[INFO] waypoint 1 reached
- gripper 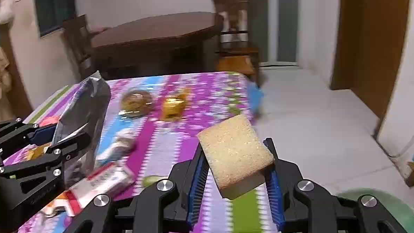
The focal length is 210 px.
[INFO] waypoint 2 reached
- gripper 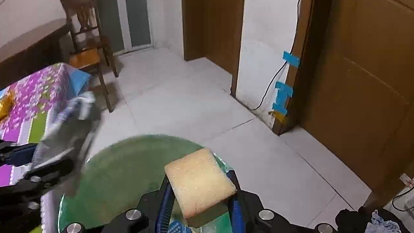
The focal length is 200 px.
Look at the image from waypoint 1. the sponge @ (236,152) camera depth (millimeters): 99
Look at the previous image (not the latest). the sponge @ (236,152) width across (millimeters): 28
